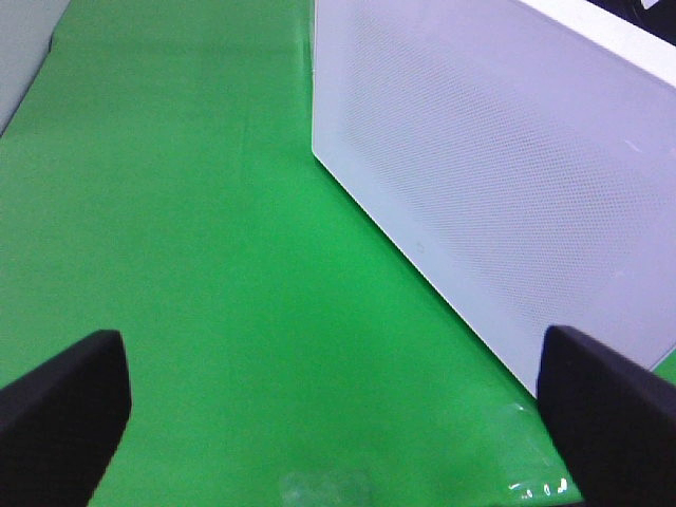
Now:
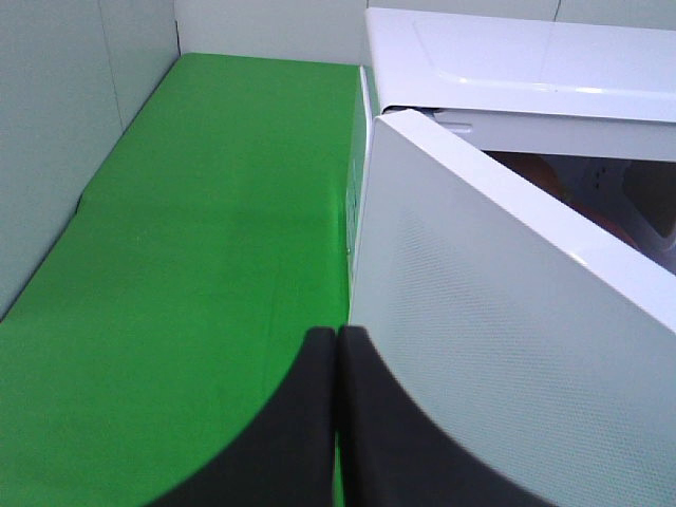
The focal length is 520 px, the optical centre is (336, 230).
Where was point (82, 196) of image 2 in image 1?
[53, 36]
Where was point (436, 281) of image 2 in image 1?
[379, 46]
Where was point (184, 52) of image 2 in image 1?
out of view
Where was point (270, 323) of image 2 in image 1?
[245, 134]
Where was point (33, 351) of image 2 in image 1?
[33, 163]
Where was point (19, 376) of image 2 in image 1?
[25, 182]
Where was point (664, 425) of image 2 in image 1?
[537, 102]
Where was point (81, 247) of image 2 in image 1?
[60, 80]
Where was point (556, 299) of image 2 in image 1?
[465, 24]
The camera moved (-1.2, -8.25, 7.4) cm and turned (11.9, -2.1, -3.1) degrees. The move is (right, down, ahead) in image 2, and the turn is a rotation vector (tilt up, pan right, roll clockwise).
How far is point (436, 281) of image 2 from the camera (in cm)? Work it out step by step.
In image 1: (379, 46)
Lens distortion: small
With the camera's turn undone = (379, 46) rotated by (-11.9, 2.1, 3.1) degrees = (402, 163)
Disparity in y = 163 - 281 = -118 px
Pixels from centre = 163 - 230 = -67 px
Depth = (focal length * move down - pixels from centre * move ahead) / disparity = (520 * (-8.25) - (-67) * 7.4) / (-118) = (-4290 - (-495.8)) / (-118) = -3794.2 / (-118) = 32.2 cm
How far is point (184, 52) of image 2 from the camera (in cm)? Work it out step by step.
In image 1: out of view, so can't triangulate
Depth ≈ 108.5 cm
